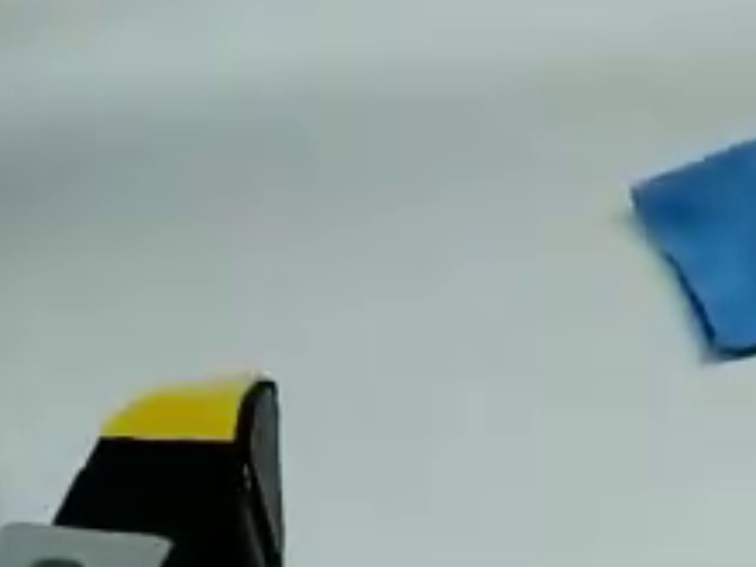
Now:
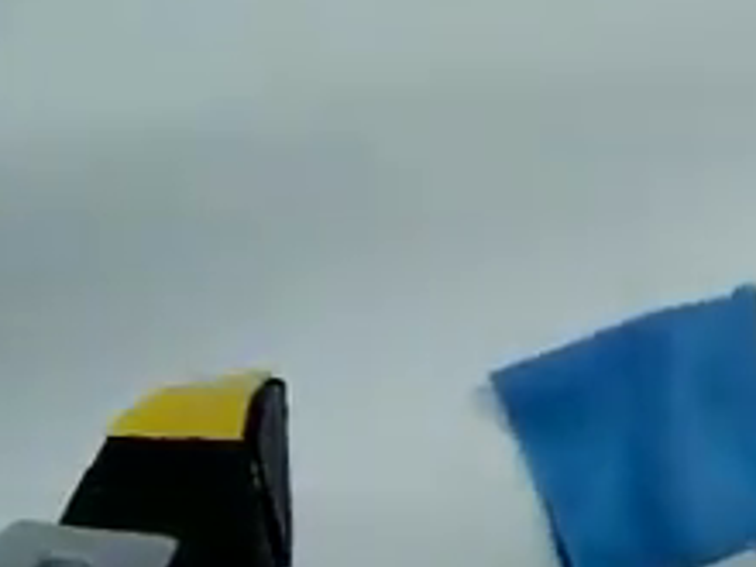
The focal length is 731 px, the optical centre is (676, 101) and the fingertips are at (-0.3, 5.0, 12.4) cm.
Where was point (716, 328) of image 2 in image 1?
out of view
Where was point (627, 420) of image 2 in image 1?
[745, 211]
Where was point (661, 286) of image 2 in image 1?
out of view
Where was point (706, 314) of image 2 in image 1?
out of view
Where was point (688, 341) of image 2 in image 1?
out of view
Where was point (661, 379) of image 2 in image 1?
out of view
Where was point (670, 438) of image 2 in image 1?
out of view
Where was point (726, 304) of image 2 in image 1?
out of view
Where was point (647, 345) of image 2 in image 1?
[750, 159]
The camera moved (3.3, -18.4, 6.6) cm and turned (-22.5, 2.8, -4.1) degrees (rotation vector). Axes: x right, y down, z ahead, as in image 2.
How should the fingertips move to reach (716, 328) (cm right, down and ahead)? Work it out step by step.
Match in image 1: out of view, so can't triangulate
Estimated depth ~ 26.4 cm
Right of the camera ~ 1.5 cm
Down from the camera ~ 8.5 cm
Offset = (right, down, depth) - fingertips = (1.5, 8.5, 26.4) - (-0.3, 5.0, 12.4) = (1.8, 3.5, 14.0) cm
Would the fingertips close on that exact spot? no
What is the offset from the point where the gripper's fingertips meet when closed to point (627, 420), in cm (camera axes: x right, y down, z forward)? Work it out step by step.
Match in image 1: (745, 211)
Lens distortion: noticeable, but triangulation still works here
With the camera's turn undone = (745, 211) rotated by (22.5, -2.8, 4.1) degrees = (712, -77)
Shift in y = -77 - 420 = -497 px
Pixels from centre = -77 - 101 = -178 px
Depth = (focal length * move down - pixels from centre * move ahead) / shift = (731 * (-18.4) - (-178) * 6.6) / (-497) = (-13450.4 - (-1174.8)) / (-497) = -12275.6 / (-497) = 24.7 cm
Right of the camera ~ -1.8 cm
Down from the camera ~ 11.6 cm
Offset = (right, down, depth) - fingertips = (-1.8, 11.6, 24.7) - (-0.3, 5.0, 12.4) = (-1.5, 6.6, 12.3) cm
Would the fingertips close on that exact spot? no
